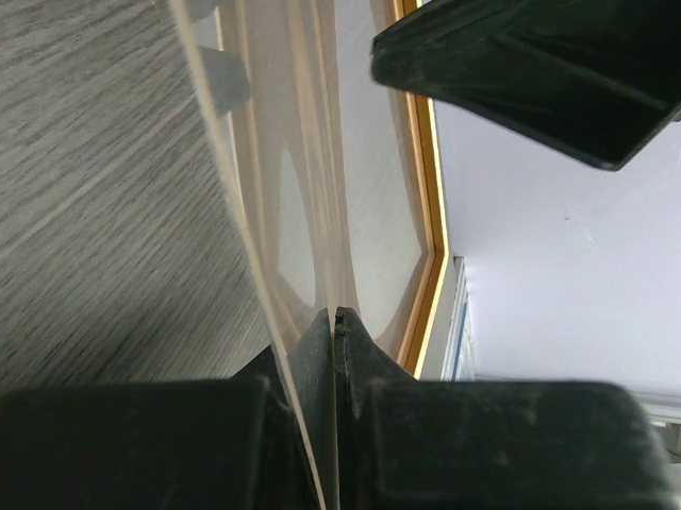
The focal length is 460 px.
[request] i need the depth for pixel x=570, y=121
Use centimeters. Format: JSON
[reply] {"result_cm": 13.2}
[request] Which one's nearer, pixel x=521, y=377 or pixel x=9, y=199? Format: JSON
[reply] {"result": "pixel x=9, y=199"}
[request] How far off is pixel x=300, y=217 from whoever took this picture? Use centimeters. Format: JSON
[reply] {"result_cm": 19.2}
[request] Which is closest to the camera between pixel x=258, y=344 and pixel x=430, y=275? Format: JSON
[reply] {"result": "pixel x=258, y=344"}
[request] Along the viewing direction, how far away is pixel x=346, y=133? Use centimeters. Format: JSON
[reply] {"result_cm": 23.5}
